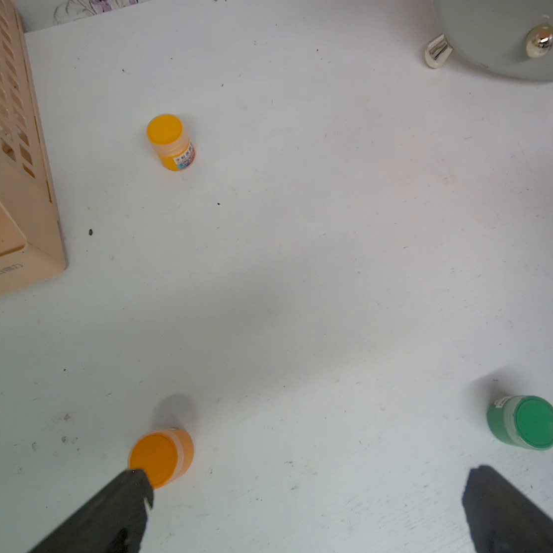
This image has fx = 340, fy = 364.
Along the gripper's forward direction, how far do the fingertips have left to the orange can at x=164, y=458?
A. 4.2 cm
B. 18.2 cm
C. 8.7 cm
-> C
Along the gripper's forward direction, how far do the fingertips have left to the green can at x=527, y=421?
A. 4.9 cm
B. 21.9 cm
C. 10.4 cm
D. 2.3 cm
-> C
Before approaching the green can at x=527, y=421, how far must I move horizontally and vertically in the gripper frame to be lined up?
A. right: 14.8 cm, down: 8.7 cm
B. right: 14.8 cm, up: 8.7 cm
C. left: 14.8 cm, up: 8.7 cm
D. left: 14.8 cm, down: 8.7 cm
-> A
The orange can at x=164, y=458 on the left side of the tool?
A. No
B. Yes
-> B
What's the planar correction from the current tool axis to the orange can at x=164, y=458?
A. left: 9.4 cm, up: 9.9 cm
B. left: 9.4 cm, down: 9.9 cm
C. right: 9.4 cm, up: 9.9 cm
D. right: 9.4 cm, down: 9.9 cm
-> B
